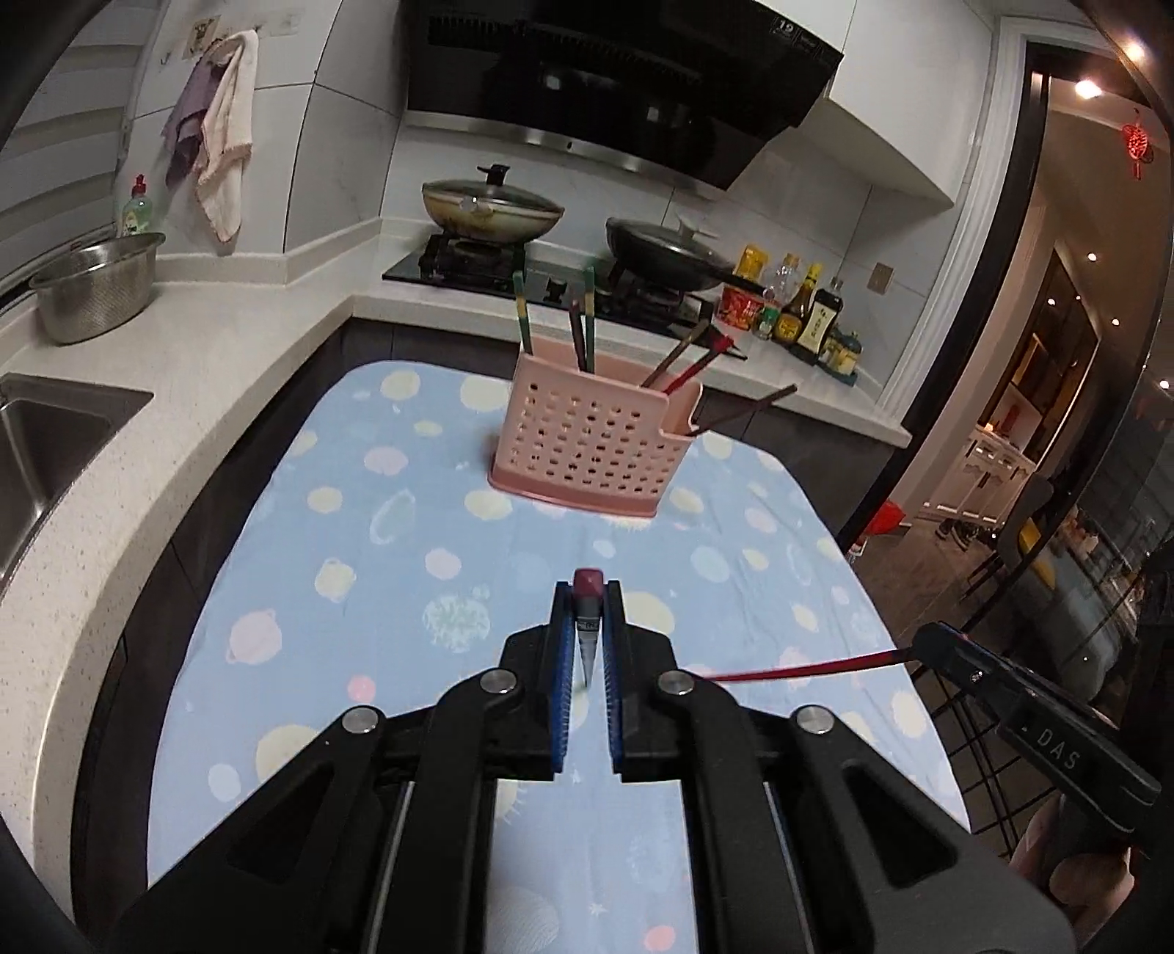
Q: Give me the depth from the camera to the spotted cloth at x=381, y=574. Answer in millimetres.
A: Somewhere near 319 mm.
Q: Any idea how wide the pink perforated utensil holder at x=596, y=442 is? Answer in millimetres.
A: Probably around 178 mm.
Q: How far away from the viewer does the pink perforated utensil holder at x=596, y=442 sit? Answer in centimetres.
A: 41.9 cm or so.
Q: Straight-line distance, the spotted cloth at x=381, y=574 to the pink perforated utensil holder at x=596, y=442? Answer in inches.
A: Best guess: 8.8 in.
